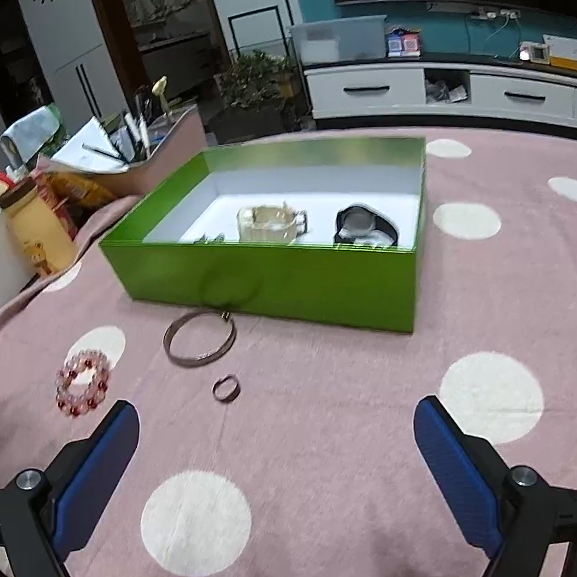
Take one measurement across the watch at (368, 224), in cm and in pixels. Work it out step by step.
Actual span ~ 5.5 cm
Endpoints: (335, 223), (395, 226)
Span in the image = sqrt((395 - 335)**2 + (226 - 223)**2) = 60 px
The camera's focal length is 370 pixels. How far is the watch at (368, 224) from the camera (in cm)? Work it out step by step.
Depth = focal length * actual span / span in the image = 370 * 5.5 / 60 = 33.9 cm
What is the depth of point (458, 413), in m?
0.20
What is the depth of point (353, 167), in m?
0.38
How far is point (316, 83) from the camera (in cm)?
161.6
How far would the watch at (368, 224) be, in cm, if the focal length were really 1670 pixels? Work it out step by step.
Depth = focal length * actual span / span in the image = 1670 * 5.5 / 60 = 153.1 cm
